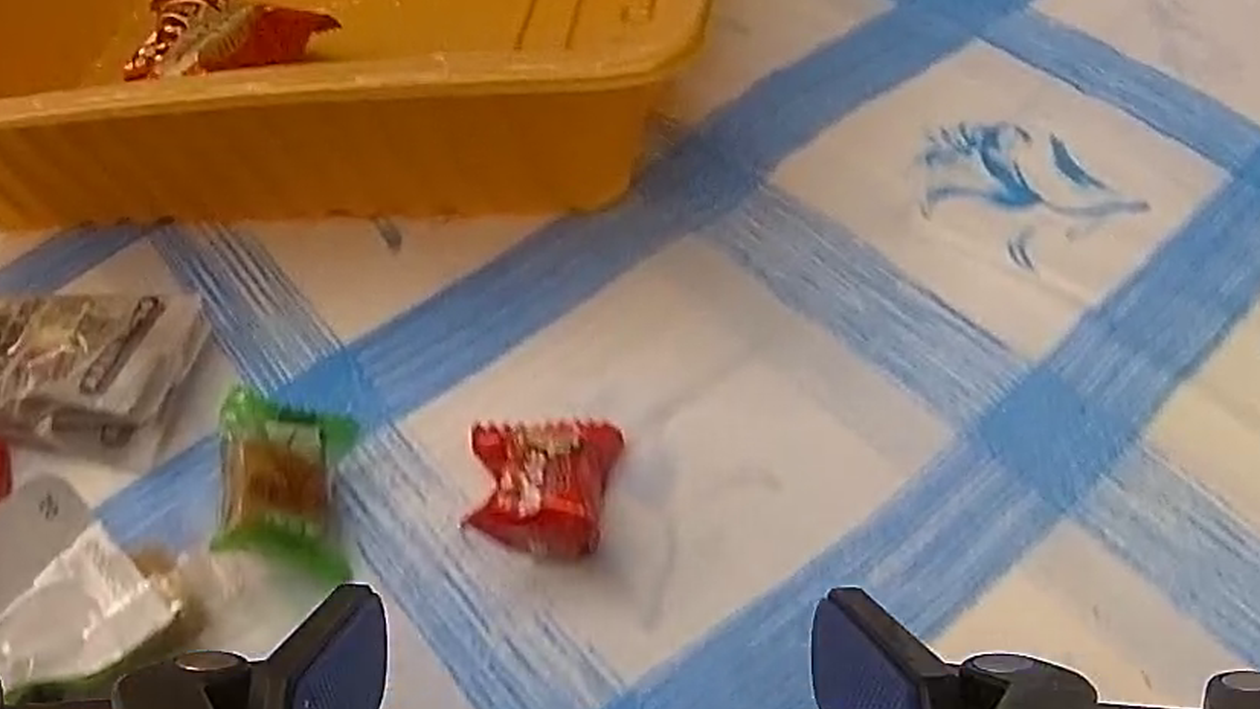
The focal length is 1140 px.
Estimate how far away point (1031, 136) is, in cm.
28.4
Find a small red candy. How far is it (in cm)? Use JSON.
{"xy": [542, 487], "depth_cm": 21.7}
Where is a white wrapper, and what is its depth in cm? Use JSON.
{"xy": [49, 586], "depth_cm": 21.0}
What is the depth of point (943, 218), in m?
0.27
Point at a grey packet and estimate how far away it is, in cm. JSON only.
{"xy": [58, 366], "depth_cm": 25.8}
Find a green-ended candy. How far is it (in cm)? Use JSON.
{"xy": [281, 482], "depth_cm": 23.0}
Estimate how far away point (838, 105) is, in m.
0.30
